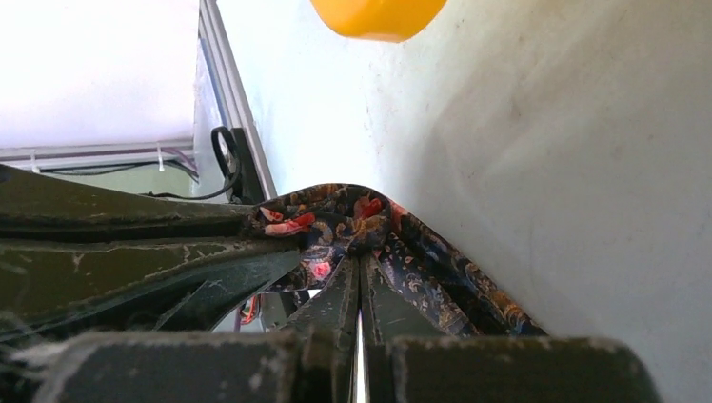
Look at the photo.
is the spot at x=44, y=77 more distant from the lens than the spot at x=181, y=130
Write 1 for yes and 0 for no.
0

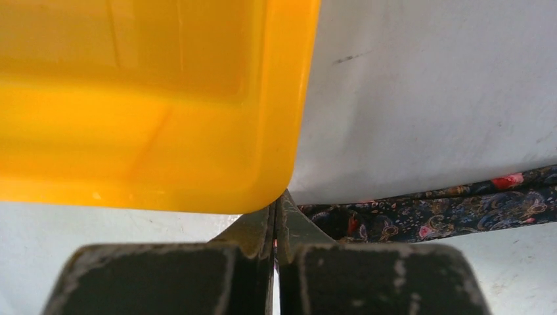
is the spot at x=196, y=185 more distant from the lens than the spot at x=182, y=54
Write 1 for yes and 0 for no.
0

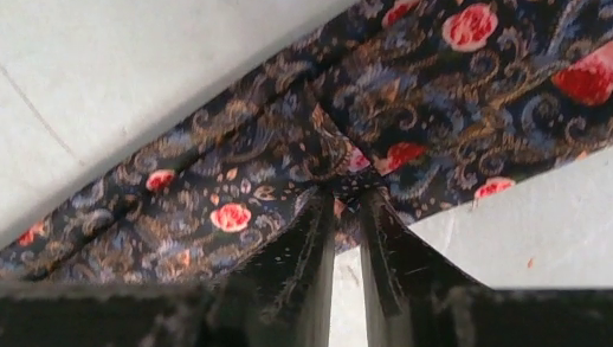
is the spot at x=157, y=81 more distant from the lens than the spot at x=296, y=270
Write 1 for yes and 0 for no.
1

